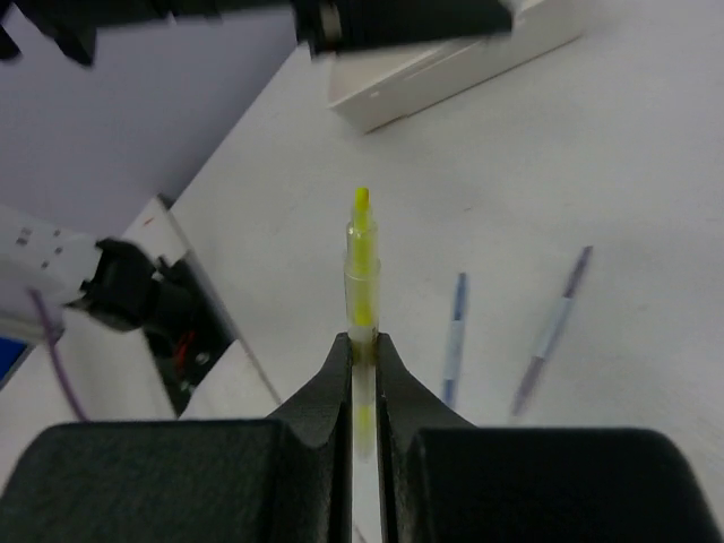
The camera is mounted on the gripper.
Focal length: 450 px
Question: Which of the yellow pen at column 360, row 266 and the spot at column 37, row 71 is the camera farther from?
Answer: The spot at column 37, row 71.

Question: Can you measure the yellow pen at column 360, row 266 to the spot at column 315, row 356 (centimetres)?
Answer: About 34 cm.

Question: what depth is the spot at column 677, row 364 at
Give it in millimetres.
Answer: About 274 mm.

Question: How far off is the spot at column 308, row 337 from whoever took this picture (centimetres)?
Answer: About 46 cm.

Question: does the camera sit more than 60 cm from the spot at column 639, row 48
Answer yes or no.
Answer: No.

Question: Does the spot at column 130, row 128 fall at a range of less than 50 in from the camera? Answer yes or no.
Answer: Yes.

